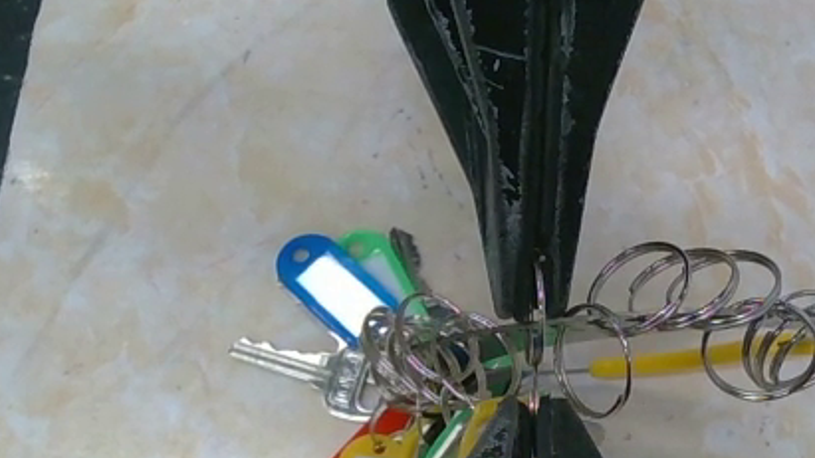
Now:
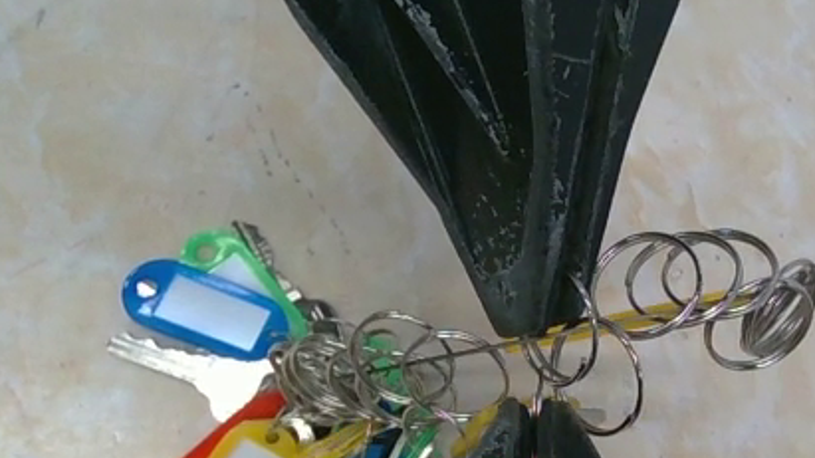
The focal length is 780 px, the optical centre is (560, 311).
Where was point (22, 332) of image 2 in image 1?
[211, 315]
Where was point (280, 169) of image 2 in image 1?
[435, 183]
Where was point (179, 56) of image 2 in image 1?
[354, 86]
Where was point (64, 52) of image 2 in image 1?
[262, 83]
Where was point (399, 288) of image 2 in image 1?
hidden
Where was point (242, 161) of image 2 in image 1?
[402, 175]
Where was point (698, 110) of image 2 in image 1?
out of view
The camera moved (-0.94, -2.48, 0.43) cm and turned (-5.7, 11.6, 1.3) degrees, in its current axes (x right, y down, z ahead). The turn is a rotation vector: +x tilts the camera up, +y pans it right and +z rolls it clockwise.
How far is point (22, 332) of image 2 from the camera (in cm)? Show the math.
Match in image 1: (211, 315)
Lens distortion: too large to triangulate
Estimated depth ≈ 21.8 cm
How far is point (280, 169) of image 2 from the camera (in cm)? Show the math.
Match in image 1: (435, 183)
Lens distortion: small
Corrected for the turn = (435, 183) rotated by (5.7, -11.6, -1.3) degrees = (256, 97)
Parallax in y = 97 - 169 = -72 px
Pixels from centre = 97 - 311 = -214 px
Depth = (focal length * move down - pixels from centre * move ahead) / parallax = (780 * (-2.48) - (-214) * 0.43) / (-72) = (-1934.4 - (-92.02)) / (-72) = -1842.38 / (-72) = 25.6 cm
